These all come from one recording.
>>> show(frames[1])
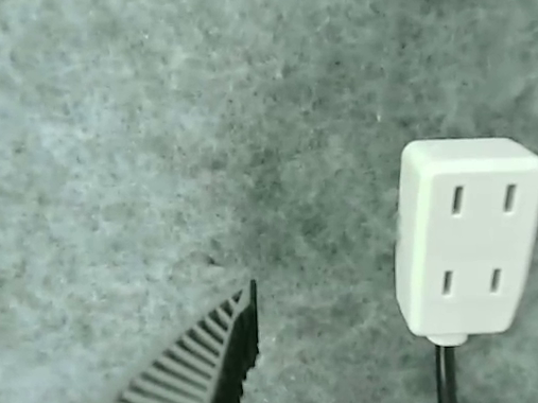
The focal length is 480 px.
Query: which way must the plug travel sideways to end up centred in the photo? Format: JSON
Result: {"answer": "left"}
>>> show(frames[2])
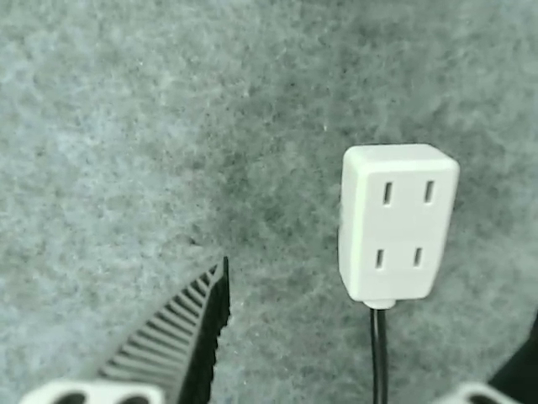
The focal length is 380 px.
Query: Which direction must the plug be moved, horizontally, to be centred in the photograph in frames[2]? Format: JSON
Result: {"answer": "left"}
